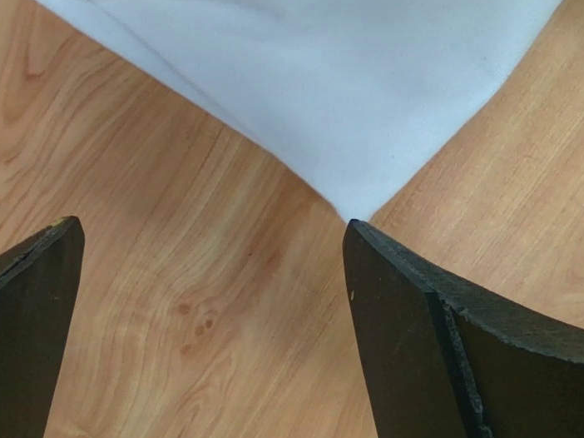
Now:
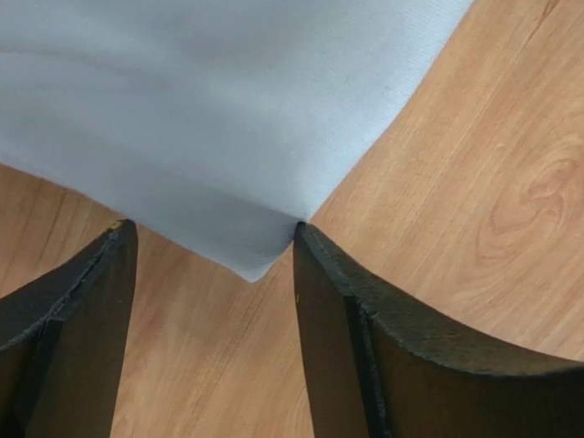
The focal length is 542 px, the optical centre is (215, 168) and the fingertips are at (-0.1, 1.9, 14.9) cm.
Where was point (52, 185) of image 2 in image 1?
[214, 119]
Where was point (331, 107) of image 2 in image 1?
[436, 72]
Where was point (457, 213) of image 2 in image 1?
[568, 203]
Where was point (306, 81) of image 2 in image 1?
[415, 43]
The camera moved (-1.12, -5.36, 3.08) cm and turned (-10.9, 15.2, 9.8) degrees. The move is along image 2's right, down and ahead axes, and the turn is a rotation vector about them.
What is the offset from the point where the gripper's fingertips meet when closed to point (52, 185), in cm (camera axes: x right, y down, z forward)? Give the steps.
In image 1: (214, 119)
Lens distortion: small
With the camera's turn undone = (214, 119) rotated by (10.9, -15.2, -9.8) degrees = (46, 22)
Shift in y = 22 − 185 = -163 px
Pixels from centre = 22 − 168 = -146 px
Depth = (focal length × move down − pixels from centre × move ahead) ÷ shift = (542 × (-5.36) − (-146) × 3.08) ÷ (-163) = (-2905.12 − (-449.68)) ÷ (-163) = -2455.44 ÷ (-163) = 15.1 cm
Right of the camera = (x − centre x) × depth ÷ focal length = (52 − 215) × 15.1 ÷ 542 = -4.5 cm
Down from the camera = (y − centre y) × depth ÷ focal length = (185 − 168) × 15.1 ÷ 542 = 0.5 cm
From the fingertips = (right, down, depth) − fingertips = (-4.5, 0.5, 15.1) − (-0.1, 1.9, 14.9) = (-4.4, -1.4, 0.2) cm
If I closed now, would that point be between the fingertips? maybe
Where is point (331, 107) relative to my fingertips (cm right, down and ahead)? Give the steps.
In image 1: (436, 72)
Lens distortion: small
With the camera's turn undone = (436, 72) rotated by (10.9, -15.2, -9.8) degrees = (262, -54)
Shift in y = -54 − 107 = -161 px
Pixels from centre = -54 − 168 = -222 px
Depth = (focal length × move down − pixels from centre × move ahead) ÷ shift = (542 × (-5.36) − (-222) × 3.08) ÷ (-161) = (-2905.12 − (-683.76)) ÷ (-161) = -2221.36 ÷ (-161) = 13.8 cm
Right of the camera = (x − centre x) × depth ÷ focal length = (331 − 215) × 13.8 ÷ 542 = 3.0 cm
Down from the camera = (y − centre y) × depth ÷ focal length = (107 − 168) × 13.8 ÷ 542 = -1.6 cm
From the fingertips = (right, down, depth) − fingertips = (3.0, -1.6, 13.8) − (-0.1, 1.9, 14.9) = (3.1, -3.5, -1.1) cm
If I closed now, would that point be between the fingertips? no
